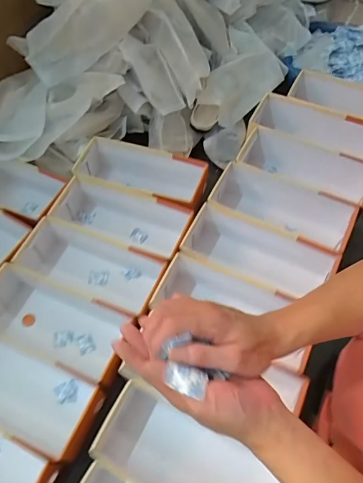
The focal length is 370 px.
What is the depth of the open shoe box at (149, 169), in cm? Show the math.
Endpoints: (83, 151), (205, 187)
Actual size ≈ 29.0 cm
Size in the image = √((205 - 83)² + (187 - 151)²) = 127 px
Depth = focal length × actual size / size in the image = 370 × 29.0 / 127 = 84.5 cm
